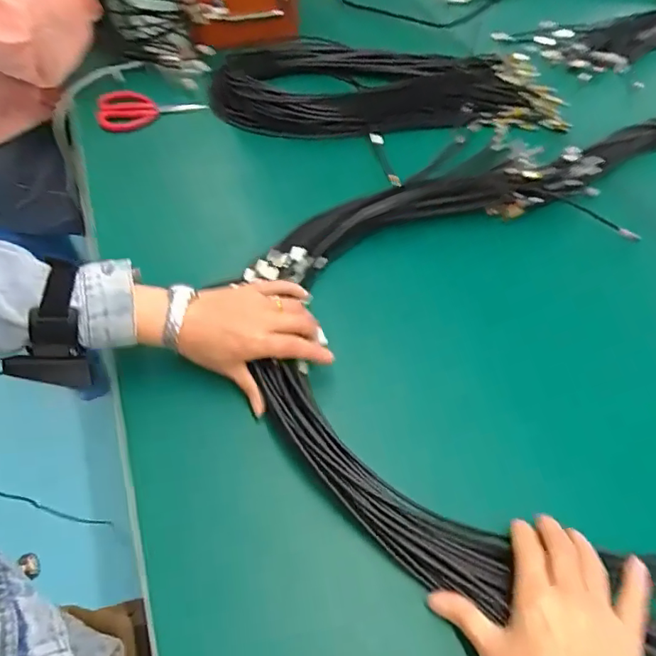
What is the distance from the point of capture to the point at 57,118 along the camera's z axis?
0.820m

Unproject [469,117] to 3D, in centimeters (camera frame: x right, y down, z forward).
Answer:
(20.6, -30.6, 74.4)

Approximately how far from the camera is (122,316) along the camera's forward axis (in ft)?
1.367

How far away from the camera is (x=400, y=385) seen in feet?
2.022

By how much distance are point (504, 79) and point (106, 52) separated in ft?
2.003

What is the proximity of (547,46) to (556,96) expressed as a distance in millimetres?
210

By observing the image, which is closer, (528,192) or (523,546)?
(523,546)

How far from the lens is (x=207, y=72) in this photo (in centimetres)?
78.4

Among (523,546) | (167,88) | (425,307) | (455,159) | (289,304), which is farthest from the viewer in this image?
(167,88)

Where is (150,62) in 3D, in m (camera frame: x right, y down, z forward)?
(-0.278, -0.415, 0.799)

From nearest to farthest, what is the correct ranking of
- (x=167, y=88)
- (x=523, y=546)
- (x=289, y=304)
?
(x=523, y=546) → (x=289, y=304) → (x=167, y=88)

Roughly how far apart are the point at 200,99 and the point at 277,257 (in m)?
0.362

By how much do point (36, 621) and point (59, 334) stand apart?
0.703 ft

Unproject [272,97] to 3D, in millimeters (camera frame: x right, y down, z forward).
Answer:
(-74, -312, 692)

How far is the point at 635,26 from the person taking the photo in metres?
0.873

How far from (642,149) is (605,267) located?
270mm

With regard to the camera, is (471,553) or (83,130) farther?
(83,130)

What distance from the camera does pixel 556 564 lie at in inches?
13.67

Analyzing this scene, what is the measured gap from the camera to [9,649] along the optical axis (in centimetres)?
25.9

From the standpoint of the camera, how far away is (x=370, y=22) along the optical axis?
0.925m

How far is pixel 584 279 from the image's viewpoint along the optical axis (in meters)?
0.558

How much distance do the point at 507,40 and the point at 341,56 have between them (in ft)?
1.093

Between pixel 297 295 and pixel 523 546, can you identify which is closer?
pixel 523 546
